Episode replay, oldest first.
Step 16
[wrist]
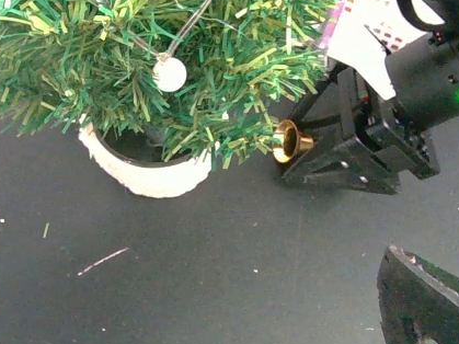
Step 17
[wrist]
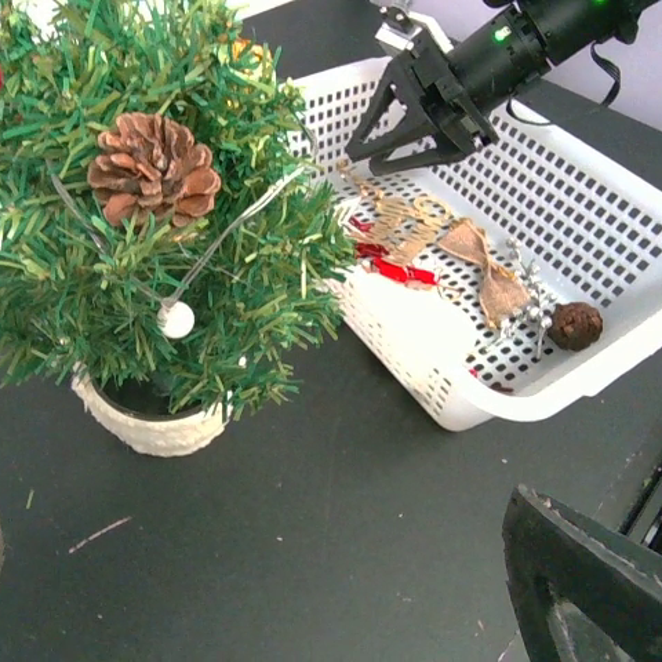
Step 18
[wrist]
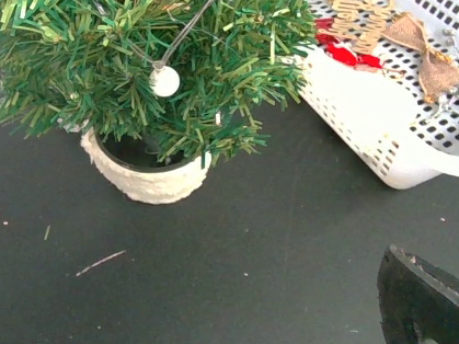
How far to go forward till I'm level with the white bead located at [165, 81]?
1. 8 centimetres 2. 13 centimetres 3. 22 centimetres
2

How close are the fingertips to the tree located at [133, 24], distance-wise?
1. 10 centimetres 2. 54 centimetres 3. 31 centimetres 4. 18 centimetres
1

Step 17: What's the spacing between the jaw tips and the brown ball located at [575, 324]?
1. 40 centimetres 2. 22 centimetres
1

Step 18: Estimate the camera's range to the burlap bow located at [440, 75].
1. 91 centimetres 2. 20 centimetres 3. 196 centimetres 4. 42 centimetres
4

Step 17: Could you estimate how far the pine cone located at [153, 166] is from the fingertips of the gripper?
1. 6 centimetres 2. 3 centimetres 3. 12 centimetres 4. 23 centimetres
3

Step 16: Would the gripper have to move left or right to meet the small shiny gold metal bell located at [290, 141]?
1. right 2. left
1

